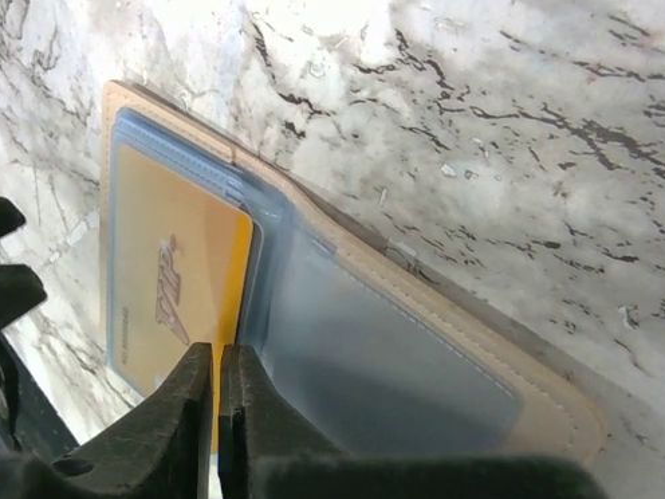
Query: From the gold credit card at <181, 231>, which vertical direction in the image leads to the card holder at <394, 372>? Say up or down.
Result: Down
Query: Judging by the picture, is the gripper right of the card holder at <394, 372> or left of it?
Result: Left
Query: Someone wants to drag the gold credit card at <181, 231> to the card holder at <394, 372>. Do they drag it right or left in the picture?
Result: Right
